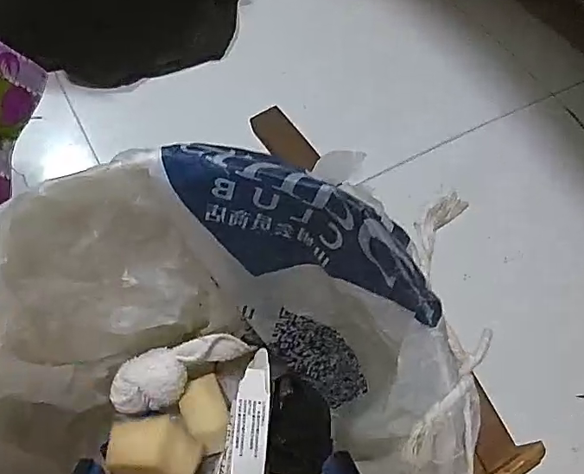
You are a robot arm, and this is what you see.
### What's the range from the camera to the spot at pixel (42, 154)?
86.5 centimetres

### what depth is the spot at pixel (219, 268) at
25.8 centimetres

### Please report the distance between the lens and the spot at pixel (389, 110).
87.6 centimetres

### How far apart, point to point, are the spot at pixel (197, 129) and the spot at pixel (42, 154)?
28.1 centimetres

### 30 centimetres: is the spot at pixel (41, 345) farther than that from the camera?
No

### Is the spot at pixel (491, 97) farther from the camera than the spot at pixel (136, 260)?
Yes

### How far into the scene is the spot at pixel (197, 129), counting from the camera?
87.2 centimetres

